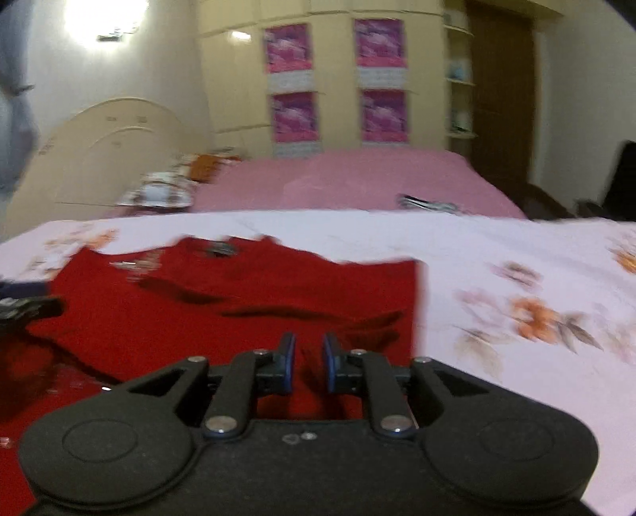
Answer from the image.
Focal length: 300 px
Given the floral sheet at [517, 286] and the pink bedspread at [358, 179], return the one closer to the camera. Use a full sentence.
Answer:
For the floral sheet at [517, 286] versus the pink bedspread at [358, 179], closer to the camera is the floral sheet.
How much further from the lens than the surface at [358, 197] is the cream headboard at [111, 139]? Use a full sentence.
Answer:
The range offset of the cream headboard at [111, 139] beyond the surface at [358, 197] is 0.6 ft.
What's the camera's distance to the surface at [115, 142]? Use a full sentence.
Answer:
Judging by eye, the surface at [115, 142] is 4.2 ft from the camera.
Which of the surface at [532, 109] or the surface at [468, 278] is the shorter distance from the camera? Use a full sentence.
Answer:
When the surface at [532, 109] and the surface at [468, 278] are compared by distance to the camera, the closer is the surface at [468, 278].
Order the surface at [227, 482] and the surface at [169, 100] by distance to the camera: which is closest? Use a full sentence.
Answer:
Of the surface at [227, 482] and the surface at [169, 100], the lower depth value goes to the surface at [227, 482].
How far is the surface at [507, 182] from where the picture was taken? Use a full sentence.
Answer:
The surface at [507, 182] has a depth from the camera of 8.4 ft.
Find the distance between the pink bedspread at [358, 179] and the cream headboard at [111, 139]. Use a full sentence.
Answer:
In the real scene, the pink bedspread at [358, 179] and the cream headboard at [111, 139] are separated by 4.4 ft, point to point.
